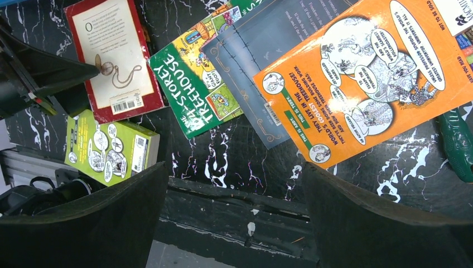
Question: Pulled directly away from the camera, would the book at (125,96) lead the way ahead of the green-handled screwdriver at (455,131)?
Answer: yes

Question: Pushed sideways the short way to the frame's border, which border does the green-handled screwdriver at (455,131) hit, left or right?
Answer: right

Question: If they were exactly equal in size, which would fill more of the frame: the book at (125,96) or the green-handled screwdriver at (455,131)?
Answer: the green-handled screwdriver

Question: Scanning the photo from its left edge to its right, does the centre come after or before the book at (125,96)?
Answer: after

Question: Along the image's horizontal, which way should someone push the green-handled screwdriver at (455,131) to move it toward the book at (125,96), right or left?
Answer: left

